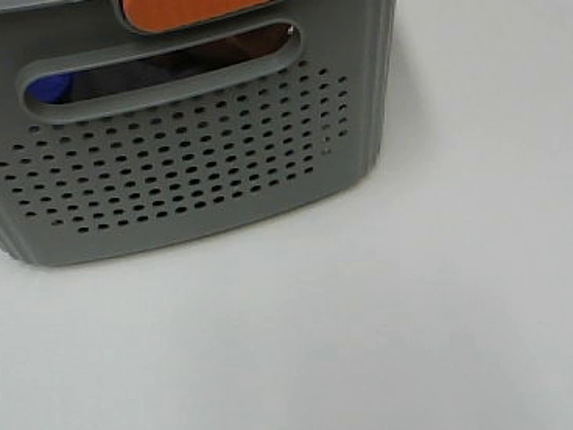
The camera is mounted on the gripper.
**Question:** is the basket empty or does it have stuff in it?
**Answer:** It has stuff in it, with some of it visible through the handle slot.

**Question:** For pixel x=453, y=155 and the grey perforated basket @ x=179, y=150, whose distance to the camera is larger?
**Answer:** Pixel x=453, y=155

**Question:** Find the depth of pixel x=198, y=207. Report lengths in centimetres.
**Answer:** 41.1 cm

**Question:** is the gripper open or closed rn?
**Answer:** Can't tell, no clear gripper fingers in view

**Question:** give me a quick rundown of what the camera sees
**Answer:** A grey plastic basket with rows of small holes and a slot handle sits at the upper left on a plain white surface. Something orange shows at its top edge, and a bit of blue is visible through the handle slot. The rest of the view is empty white surface.

